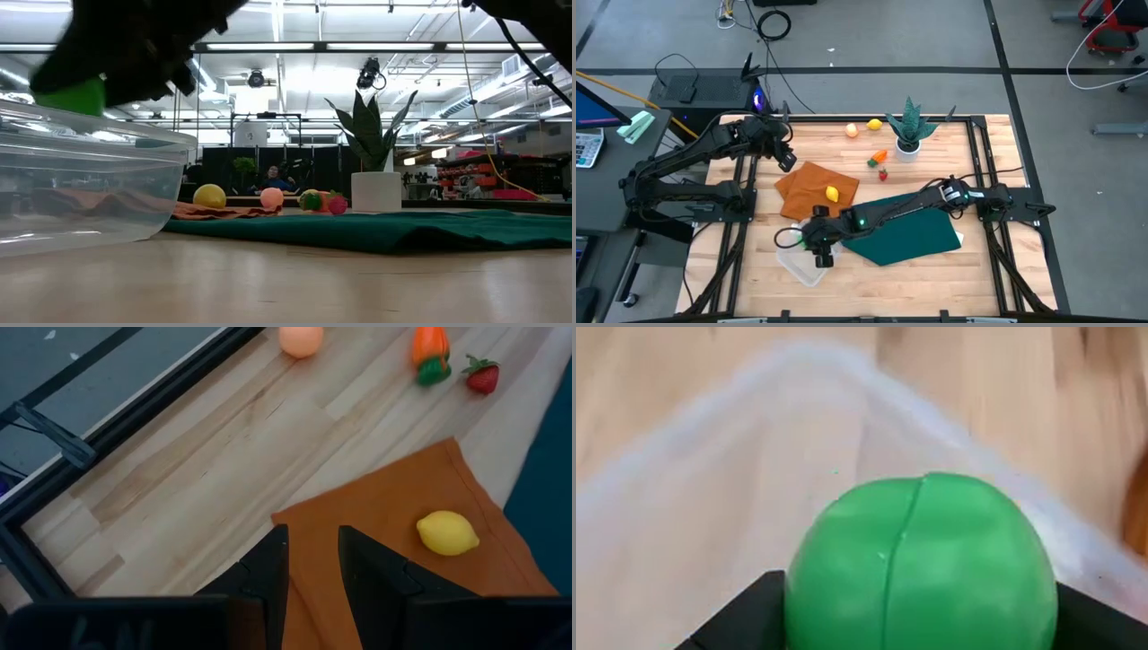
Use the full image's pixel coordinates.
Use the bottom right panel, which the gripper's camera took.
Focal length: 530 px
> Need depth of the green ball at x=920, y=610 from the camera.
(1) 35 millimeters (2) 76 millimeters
2
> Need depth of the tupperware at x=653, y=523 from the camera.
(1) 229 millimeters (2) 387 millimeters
1
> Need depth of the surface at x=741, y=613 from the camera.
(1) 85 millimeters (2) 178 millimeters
1
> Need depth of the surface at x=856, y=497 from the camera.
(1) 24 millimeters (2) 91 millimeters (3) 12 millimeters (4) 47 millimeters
2
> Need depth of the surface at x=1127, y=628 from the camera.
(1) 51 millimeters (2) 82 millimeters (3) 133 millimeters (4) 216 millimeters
2
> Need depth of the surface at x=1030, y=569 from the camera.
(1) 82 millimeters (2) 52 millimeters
1
